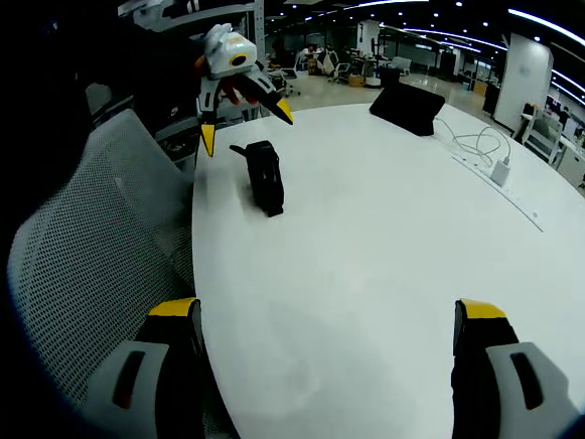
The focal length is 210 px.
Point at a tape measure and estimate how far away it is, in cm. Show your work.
Pixel: (264, 174)
Edges: (250, 144), (282, 212)
Size in pixels = √((282 − 250)² + (212 − 144)²) = 75 px
Physical size ≈ 11.3 cm
Distance = focal length × physical size / size in pixels = 210 × 11.3 / 75 = 31.6 cm
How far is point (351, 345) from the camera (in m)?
0.176
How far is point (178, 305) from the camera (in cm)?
8.5
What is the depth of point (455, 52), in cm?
398.0
